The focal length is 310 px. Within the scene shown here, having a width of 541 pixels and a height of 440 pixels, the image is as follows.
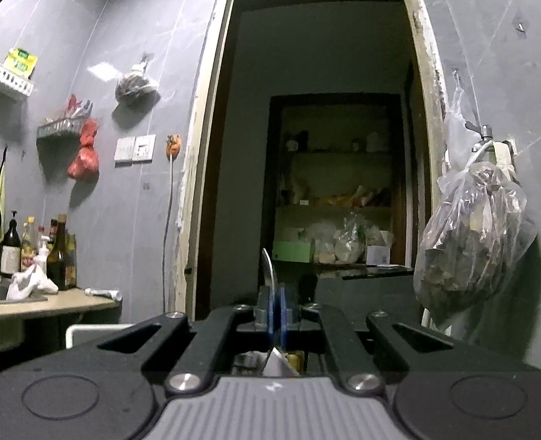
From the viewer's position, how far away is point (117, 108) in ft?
3.381

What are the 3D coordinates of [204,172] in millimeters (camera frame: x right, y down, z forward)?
(-212, -153, 952)

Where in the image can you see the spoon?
(268, 267)

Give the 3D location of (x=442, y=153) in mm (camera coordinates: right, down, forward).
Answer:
(465, -180, 723)

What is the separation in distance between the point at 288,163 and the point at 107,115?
1.384 metres

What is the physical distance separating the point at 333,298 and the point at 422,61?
2.921ft

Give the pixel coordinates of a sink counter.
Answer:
(24, 299)

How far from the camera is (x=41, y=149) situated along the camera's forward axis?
1.051 meters

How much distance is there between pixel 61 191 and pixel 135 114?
1.543 feet

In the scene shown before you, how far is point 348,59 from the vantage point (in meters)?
2.029

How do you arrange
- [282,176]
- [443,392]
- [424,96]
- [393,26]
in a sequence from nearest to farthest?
[443,392]
[424,96]
[393,26]
[282,176]

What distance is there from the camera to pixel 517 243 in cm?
37.4

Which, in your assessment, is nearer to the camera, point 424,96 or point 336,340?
point 336,340

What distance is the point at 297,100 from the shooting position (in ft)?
7.179

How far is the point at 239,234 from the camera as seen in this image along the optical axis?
2.048 m

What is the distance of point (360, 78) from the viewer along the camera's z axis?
2041 millimetres

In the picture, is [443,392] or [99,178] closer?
[443,392]

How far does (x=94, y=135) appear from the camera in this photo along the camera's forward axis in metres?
1.044

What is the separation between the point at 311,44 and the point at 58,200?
1.907 m

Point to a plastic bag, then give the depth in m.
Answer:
[472,238], 0.407 m
